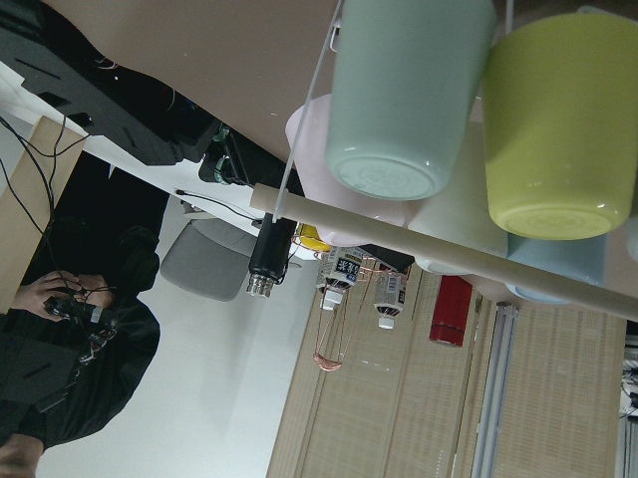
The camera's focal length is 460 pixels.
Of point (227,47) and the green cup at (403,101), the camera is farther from point (227,47).
